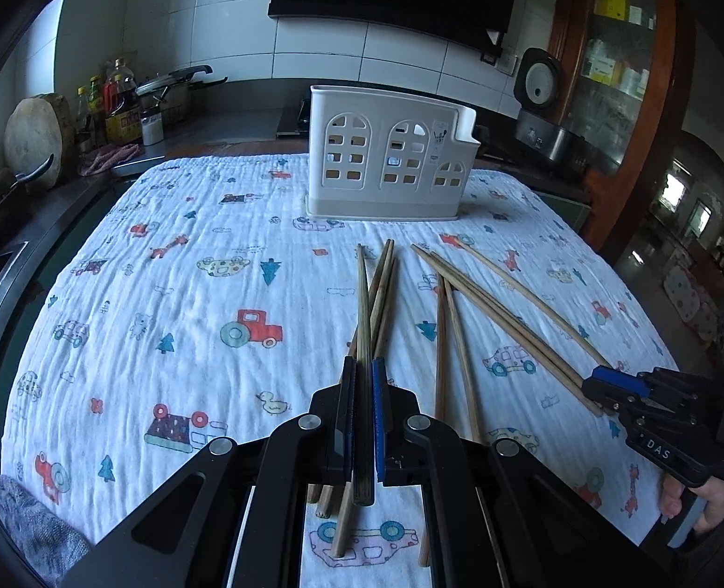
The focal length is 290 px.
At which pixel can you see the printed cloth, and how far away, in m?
(176,295), 0.205 m

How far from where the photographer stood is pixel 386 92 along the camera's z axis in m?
0.268

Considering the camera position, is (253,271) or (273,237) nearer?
(253,271)

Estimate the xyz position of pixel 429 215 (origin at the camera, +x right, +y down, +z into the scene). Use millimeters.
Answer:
(83, -96, 336)

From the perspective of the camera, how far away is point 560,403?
176mm

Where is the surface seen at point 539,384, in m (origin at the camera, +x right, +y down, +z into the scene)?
(0.140, 0.072, 0.188)

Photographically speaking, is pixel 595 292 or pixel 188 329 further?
pixel 595 292

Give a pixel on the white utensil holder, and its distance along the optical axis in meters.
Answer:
(386, 155), 0.270 meters

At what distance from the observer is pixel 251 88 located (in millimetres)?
796

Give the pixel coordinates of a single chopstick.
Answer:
[363, 318]

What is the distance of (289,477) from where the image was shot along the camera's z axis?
2.02 inches

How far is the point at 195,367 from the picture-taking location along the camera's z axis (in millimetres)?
165

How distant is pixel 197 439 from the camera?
0.133 metres

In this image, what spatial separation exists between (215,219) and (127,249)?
0.372 feet

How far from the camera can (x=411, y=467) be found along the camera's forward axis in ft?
0.201

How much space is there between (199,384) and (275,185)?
28.9 cm

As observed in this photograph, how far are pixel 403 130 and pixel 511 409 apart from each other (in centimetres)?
26.4

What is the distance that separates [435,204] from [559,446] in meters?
0.287

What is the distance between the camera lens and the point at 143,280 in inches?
8.23

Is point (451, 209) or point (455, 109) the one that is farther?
point (451, 209)
